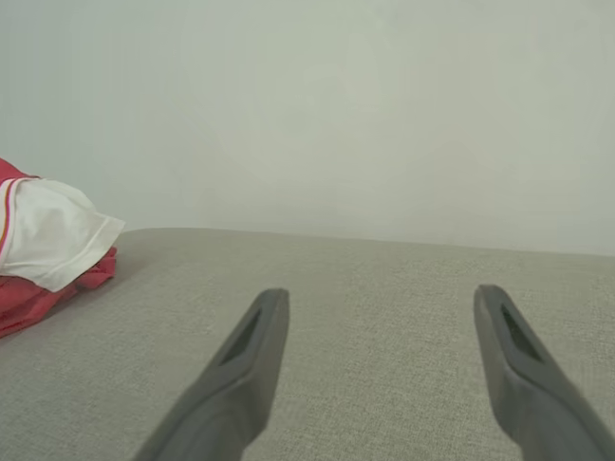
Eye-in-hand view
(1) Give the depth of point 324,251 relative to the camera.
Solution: 46.9 cm
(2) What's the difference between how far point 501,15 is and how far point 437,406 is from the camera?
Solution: 24.2 cm
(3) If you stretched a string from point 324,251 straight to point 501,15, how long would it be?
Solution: 30.6 cm
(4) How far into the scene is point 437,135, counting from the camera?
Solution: 55.8 cm
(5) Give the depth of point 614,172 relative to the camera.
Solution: 45.9 cm
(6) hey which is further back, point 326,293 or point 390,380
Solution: point 326,293
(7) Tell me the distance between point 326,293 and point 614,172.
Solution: 34.5 cm
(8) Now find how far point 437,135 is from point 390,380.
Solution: 37.4 cm
